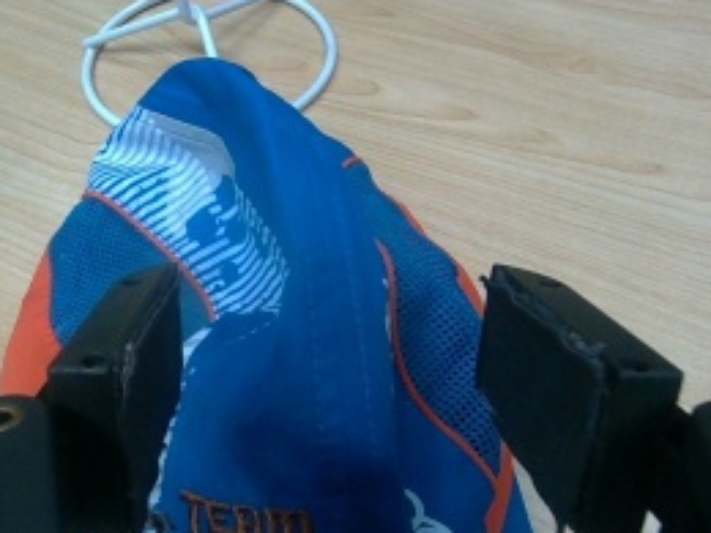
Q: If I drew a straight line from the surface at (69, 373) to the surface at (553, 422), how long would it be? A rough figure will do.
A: 0.06 meters
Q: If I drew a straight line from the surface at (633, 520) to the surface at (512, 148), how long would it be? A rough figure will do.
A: 0.23 meters
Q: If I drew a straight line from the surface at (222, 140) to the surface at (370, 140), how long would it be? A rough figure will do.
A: 0.11 meters
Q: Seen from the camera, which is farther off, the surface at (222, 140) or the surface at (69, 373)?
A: the surface at (222, 140)
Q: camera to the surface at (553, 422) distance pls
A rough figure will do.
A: 0.08 meters
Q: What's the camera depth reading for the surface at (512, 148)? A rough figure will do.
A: 0.29 meters
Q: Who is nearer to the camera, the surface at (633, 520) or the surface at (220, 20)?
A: the surface at (633, 520)
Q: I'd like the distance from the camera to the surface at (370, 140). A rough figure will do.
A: 0.29 meters
